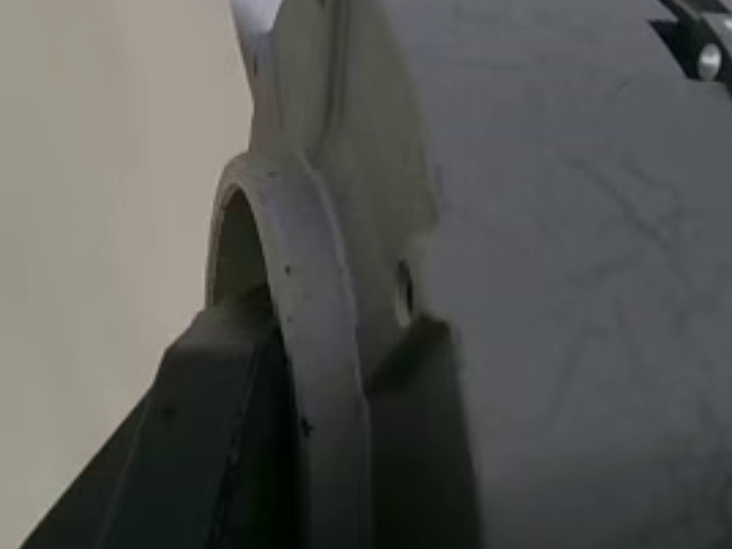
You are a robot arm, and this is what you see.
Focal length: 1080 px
Which is nearer in depth, point (159,381) or point (288,140)?
Answer: point (159,381)
How far do you reckon point (192,381) is from point (288,140)?
Answer: 0.033 m
Estimate depth: point (247,482).
Answer: 0.071 m
Depth estimate for point (452,45), please.
Answer: 0.079 m
distance from camera to point (484,536)?
Answer: 0.064 m
What's the distance from my viewpoint to point (192,381)?
Answer: 0.077 m
What's the depth to point (364,83)?
Answer: 0.083 m
What's the distance between point (247,482) and point (159,381)?
Answer: 0.012 m
